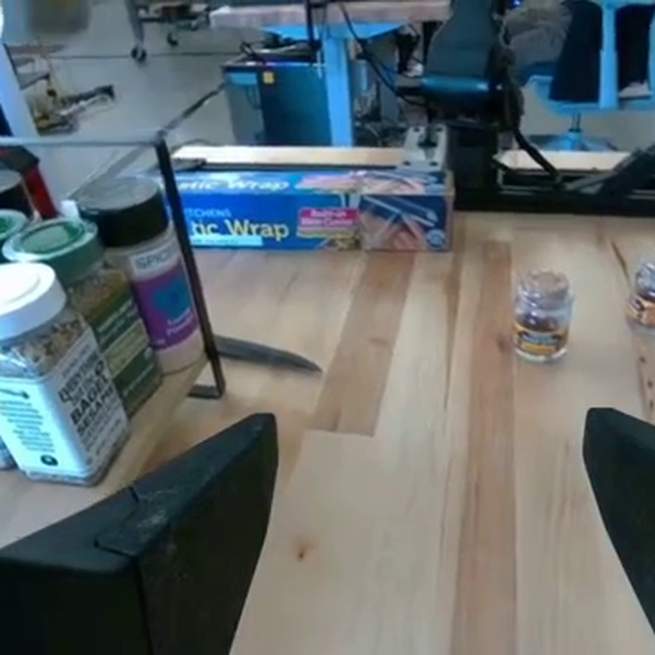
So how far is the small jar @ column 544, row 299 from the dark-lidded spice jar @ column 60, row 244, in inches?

Approximately 12 in.

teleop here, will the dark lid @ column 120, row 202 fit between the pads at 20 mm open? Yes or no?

no

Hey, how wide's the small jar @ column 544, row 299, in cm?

Around 4 cm across.

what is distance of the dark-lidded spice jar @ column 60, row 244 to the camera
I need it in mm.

I'd say 281 mm.

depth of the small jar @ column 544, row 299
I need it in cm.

Estimated at 40 cm.

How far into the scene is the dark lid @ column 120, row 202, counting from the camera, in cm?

About 30 cm from the camera.

